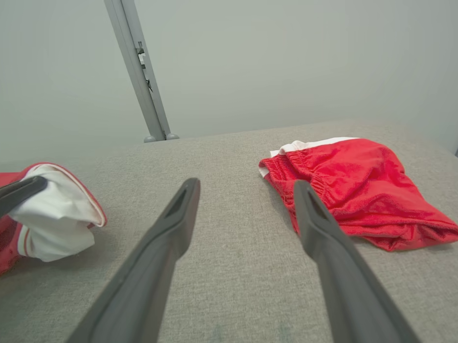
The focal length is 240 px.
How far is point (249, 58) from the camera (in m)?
0.616
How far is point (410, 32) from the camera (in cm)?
59.2
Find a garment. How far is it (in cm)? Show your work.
Pixel: (350, 167)
Edge pixels: (259, 170), (432, 206)
Apparent size = √((432 - 259)² + (206 - 170)²) = 177 px
Physical size ≈ 18.1 cm
Distance from the camera = focal length × physical size / apparent size = 240 × 18.1 / 177 = 24.5 cm
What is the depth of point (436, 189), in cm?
26.8
